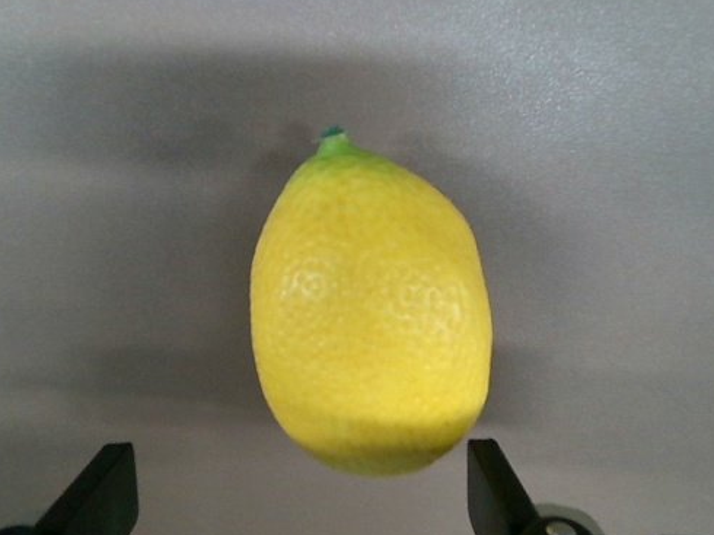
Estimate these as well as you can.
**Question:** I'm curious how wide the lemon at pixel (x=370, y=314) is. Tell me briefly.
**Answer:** For the lemon at pixel (x=370, y=314), the width is 65 millimetres.

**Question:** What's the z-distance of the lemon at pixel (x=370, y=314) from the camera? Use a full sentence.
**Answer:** The image puts the lemon at pixel (x=370, y=314) at a depth of 122 millimetres.

